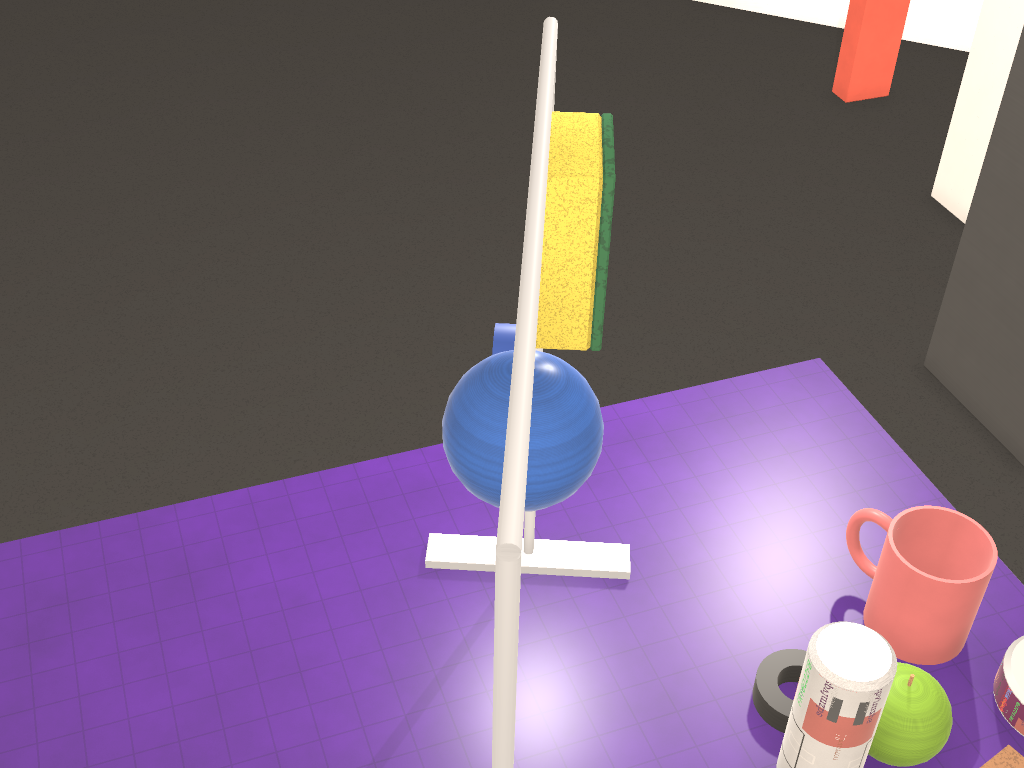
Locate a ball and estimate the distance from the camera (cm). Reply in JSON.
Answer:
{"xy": [552, 430], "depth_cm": 48.0}

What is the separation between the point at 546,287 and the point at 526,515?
332mm

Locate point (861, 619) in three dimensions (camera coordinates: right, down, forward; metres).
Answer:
(0.266, 0.179, 0.943)

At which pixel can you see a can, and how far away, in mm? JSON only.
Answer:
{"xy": [838, 698], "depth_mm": 741}

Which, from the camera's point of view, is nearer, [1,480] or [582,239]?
[582,239]

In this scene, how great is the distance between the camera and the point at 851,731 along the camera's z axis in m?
0.757

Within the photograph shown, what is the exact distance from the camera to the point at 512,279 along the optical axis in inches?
101.90

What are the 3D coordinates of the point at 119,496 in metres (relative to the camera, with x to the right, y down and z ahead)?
(-0.655, 0.188, 2.070)

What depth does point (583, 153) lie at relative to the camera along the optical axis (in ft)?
2.052

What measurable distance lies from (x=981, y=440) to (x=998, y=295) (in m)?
0.268

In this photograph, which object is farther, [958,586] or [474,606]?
[474,606]

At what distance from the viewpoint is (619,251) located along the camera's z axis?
267.9 cm

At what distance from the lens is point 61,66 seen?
3324 mm

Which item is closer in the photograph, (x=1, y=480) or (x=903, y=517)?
(x=903, y=517)

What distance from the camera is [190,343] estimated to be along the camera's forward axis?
2.397m

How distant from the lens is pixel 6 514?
80.01 inches

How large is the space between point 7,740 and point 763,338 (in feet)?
6.036

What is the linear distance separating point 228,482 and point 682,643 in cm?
132.7

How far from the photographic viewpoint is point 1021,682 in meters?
0.857
